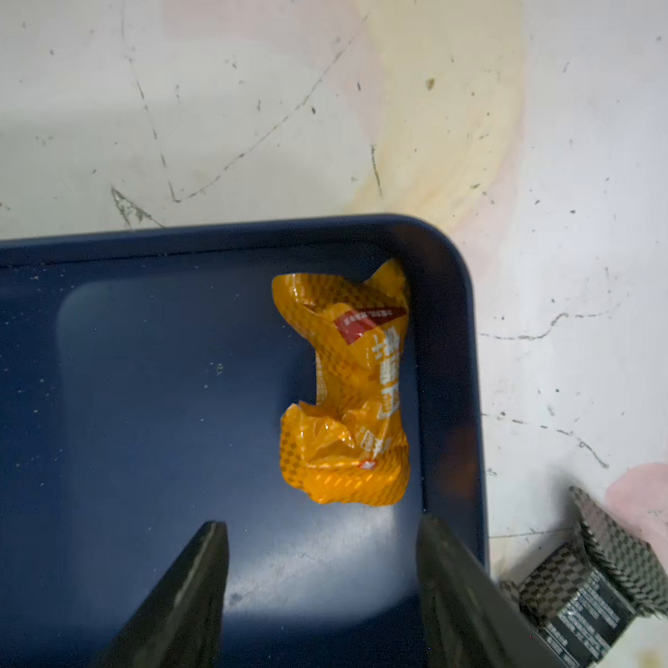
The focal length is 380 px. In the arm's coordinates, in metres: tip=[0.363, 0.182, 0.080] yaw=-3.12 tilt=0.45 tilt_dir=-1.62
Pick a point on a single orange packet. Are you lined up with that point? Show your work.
Single orange packet: pixel (344, 393)
Going straight down, the gripper lands at: (316, 479)
Error right in the image ≈ 0.012 m
Error up in the image ≈ 0.027 m
Image right, in the arm's axes = (cos(yaw), sin(yaw)) = (cos(-3.12), sin(-3.12)) = (-1.000, -0.022)
Image up, in the arm's axes = (-sin(yaw), cos(yaw)) = (0.022, -1.000)
Move = error right × image right + error up × image up = 0.012 × (-1.000, -0.022) + 0.027 × (0.022, -1.000) = (-0.011, -0.027) m
Target = tip + move = (0.363, 0.182) + (-0.011, -0.027) = (0.352, 0.155) m
Length of the move = √((-0.011)² + (-0.027)²) = 0.029 m
Lined up (within 0.02 m)? 0.029 ≥ 0.02, so no
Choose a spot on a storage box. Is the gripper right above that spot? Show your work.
Storage box: pixel (107, 404)
Going straight down, the gripper lands at: (316, 479)
Error right in the image ≈ -0.083 m
Error up in the image ≈ 0.021 m
Image right, in the arm's axes = (cos(yaw), sin(yaw)) = (cos(-3.12), sin(-3.12)) = (-1.000, -0.022)
Image up, in the arm's axes = (-sin(yaw), cos(yaw)) = (0.022, -1.000)
Move = error right × image right + error up × image up = -0.083 × (-1.000, -0.022) + 0.021 × (0.022, -1.000) = (0.083, -0.019) m
Target = tip + move = (0.363, 0.182) + (0.083, -0.019) = (0.446, 0.163) m
Length of the move = √(0.083² + (-0.019)²) = 0.085 m
Lined up (within 0.02 m)? 0.085 ≥ 0.02, so no
